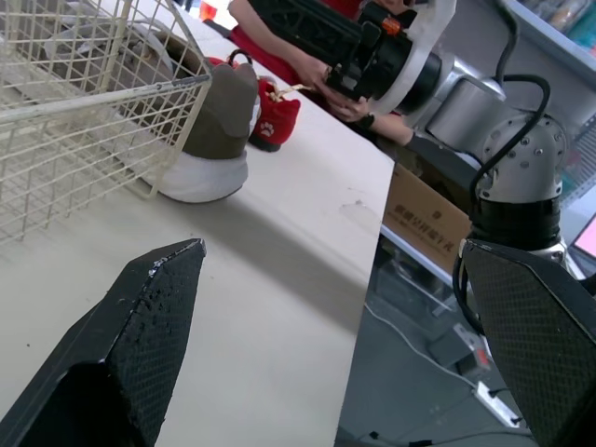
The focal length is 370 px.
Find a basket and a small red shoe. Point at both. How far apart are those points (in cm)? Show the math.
Basket: at (106, 79), depth ~ 24.4 cm
Small red shoe: at (276, 123), depth ~ 40.4 cm
Offset in the image plane ~ 10.4 cm
Depth offset = 40.4 - 24.4 = 16.0 cm
Straight-line distance = sqrt(offset in the image plane**2 + depth offset**2) = sqrt(10.4**2 + 16.0**2) = 19.1 cm
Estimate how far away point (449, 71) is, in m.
0.247
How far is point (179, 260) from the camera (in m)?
0.081
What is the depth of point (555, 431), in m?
0.066
